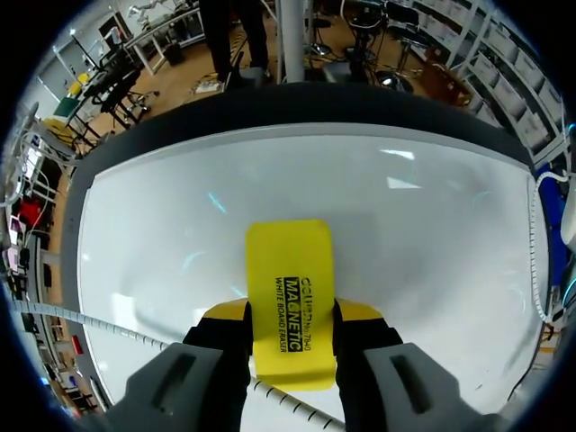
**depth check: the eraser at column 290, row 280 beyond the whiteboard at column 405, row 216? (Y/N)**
N

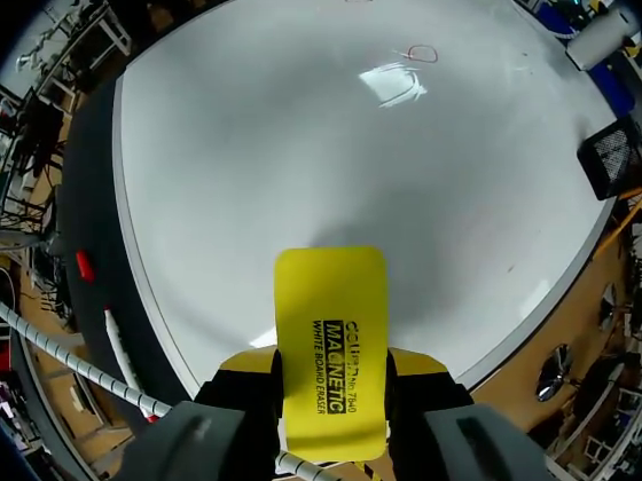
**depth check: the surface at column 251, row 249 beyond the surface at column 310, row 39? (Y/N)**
N

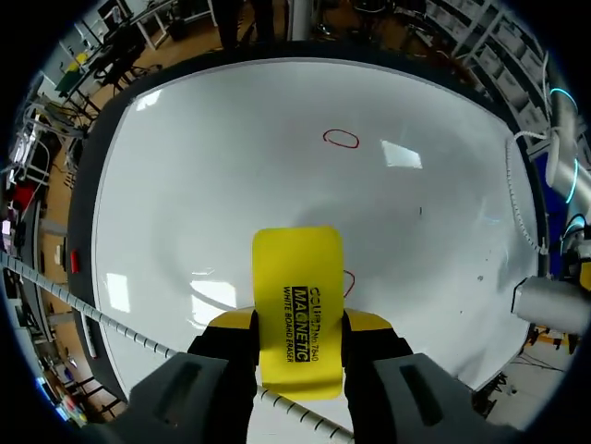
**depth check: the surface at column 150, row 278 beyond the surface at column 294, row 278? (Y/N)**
Y

